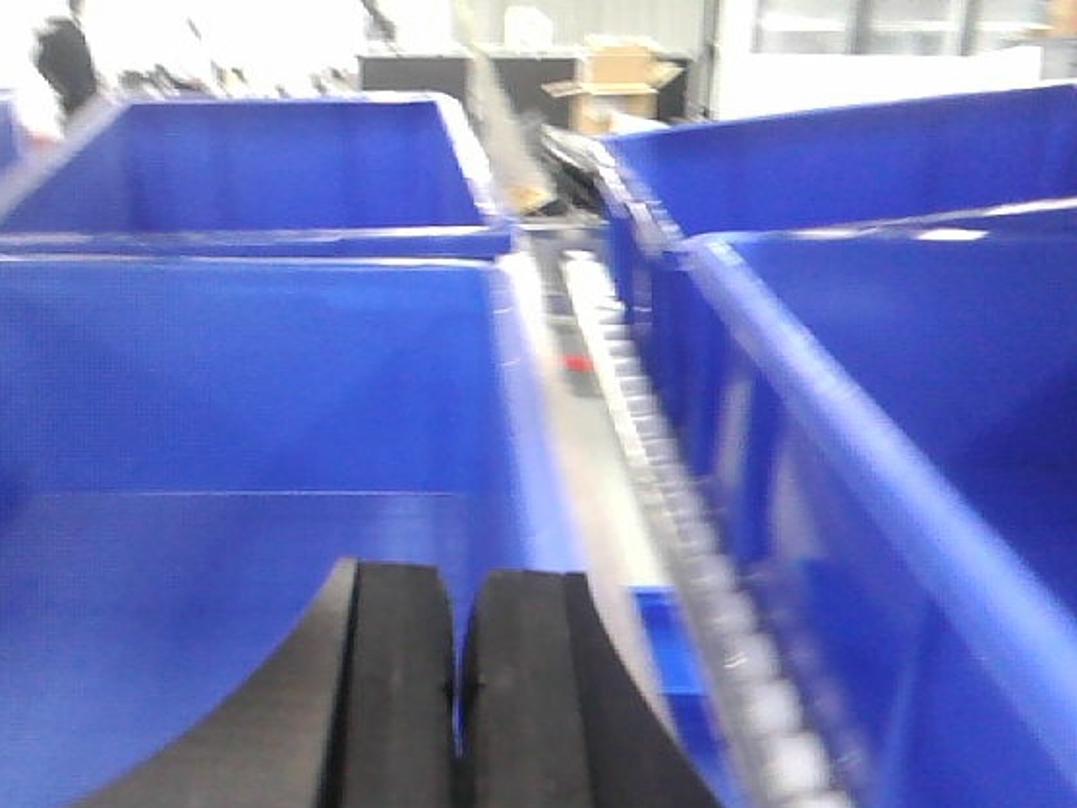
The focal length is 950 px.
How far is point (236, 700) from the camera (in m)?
0.091
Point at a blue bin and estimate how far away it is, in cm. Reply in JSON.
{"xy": [894, 397], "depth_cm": 63.3}
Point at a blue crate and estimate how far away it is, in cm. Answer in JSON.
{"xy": [378, 174], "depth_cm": 98.9}
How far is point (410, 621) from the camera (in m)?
0.108
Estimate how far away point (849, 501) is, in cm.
39.8
